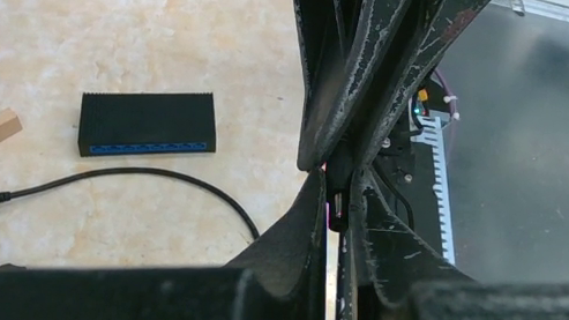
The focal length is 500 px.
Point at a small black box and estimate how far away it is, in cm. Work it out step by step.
Position in the image: (141, 123)
Edges: (80, 124), (215, 124)
Size in pixels = 215 − 80 = 135 px
Physical size ≈ 13.8 cm
Depth = focal length × physical size / size in pixels = 500 × 13.8 / 135 = 51.1 cm
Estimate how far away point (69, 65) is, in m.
0.590
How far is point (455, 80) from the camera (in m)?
0.733
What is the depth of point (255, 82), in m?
0.645
